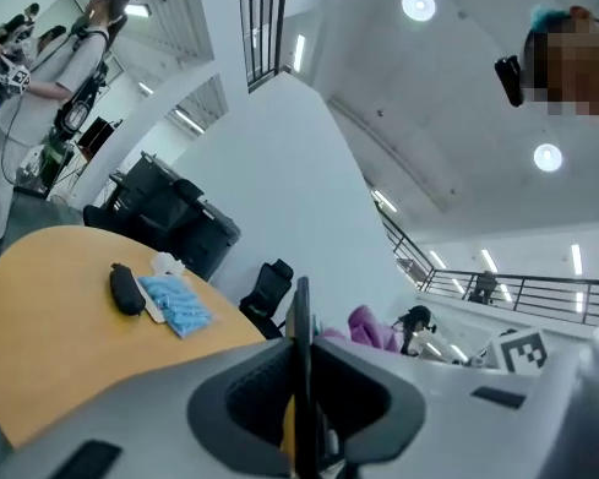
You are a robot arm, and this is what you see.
Query: Which has the larger distance to the camera, the spot at 428,288 or the spot at 202,94?
Result: spot at 428,288
Query: Give the depth of the spot at 228,134 relative to the camera. Use feet.
Result: 8.0
Query: the depth at the spot at 390,294 in feet?
Result: 8.9
Query: Depth estimate for the spot at 338,301, please. Use feet.
Result: 8.4
Query: which one is more distant the spot at 181,186 or the spot at 433,230
Result: spot at 433,230
Query: Between the spot at 338,301 and the spot at 228,134, how far is it in feet?
Result: 9.7
Query: What distance is there between the spot at 433,230 and the spot at 202,94 in feet?
Result: 25.6
Query: Based on this photo, what's the distance between the spot at 428,288 and the spot at 181,186 in feet?
Result: 19.5
